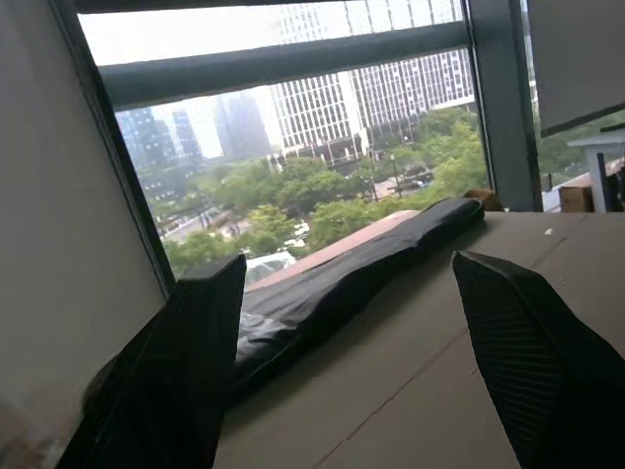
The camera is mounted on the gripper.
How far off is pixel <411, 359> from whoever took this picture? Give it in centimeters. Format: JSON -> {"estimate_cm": 38.4}
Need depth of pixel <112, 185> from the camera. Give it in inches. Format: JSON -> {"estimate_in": 30.9}
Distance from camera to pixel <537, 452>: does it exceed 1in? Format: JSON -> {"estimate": true}
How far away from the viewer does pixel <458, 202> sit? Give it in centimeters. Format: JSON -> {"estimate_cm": 73.1}
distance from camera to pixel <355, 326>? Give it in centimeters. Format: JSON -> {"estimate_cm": 47.6}
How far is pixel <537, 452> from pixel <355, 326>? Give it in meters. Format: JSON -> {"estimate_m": 0.415}
